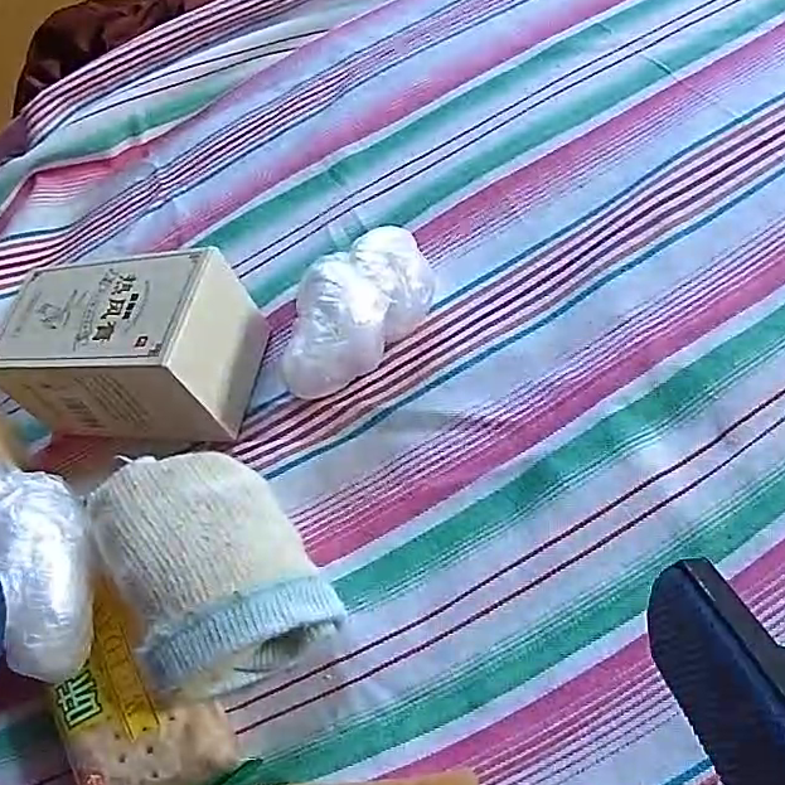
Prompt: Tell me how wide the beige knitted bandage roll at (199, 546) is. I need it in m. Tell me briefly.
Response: Around 0.052 meters, I'd say.

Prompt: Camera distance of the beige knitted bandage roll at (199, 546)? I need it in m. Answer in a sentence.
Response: It's about 0.208 meters away.

